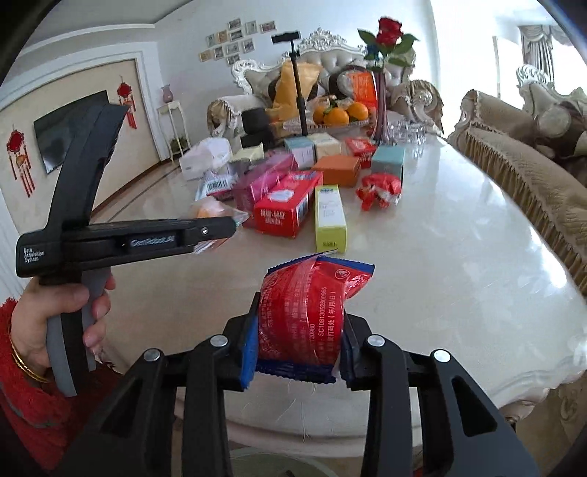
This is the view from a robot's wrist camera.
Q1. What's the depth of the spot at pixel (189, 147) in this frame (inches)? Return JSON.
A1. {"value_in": 121.2}

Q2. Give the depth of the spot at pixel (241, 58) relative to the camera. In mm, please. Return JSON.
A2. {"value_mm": 2147}

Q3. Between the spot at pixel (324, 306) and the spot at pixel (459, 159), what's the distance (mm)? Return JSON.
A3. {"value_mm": 529}

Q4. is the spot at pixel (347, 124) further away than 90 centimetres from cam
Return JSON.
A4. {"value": false}

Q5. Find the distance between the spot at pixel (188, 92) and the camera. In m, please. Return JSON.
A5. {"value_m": 2.508}

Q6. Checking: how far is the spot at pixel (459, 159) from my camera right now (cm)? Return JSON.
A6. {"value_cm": 40.0}

